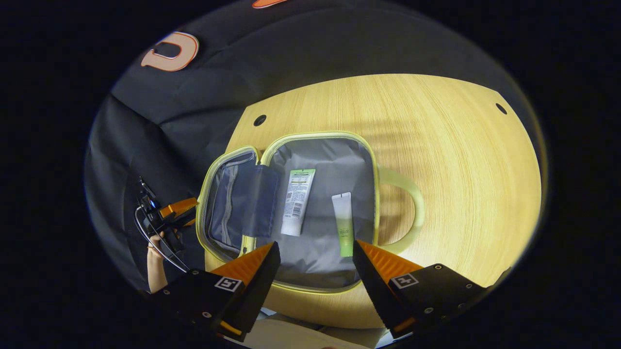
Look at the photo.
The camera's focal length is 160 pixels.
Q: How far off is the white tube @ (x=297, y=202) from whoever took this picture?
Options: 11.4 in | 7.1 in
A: 11.4 in
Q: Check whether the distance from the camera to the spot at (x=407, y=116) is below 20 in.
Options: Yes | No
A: Yes
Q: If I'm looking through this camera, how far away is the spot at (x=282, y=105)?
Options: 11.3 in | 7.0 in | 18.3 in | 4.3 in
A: 18.3 in
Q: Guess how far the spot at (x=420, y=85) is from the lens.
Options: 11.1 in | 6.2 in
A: 11.1 in
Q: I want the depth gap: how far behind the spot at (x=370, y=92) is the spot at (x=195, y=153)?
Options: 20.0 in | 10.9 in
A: 10.9 in
